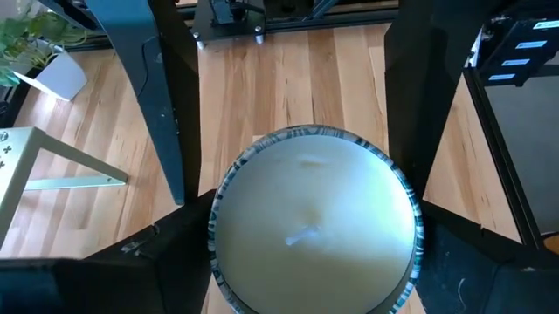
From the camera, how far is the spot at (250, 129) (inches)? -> Roughly 16.8 inches.
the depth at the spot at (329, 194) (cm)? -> That's 8.3 centimeters.
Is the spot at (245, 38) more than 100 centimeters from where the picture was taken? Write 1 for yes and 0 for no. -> 0
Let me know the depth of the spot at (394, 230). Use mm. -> It's about 83 millimeters away.
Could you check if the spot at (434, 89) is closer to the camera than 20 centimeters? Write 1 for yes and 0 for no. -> 1
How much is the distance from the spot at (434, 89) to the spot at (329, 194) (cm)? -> approx 4.4 centimeters
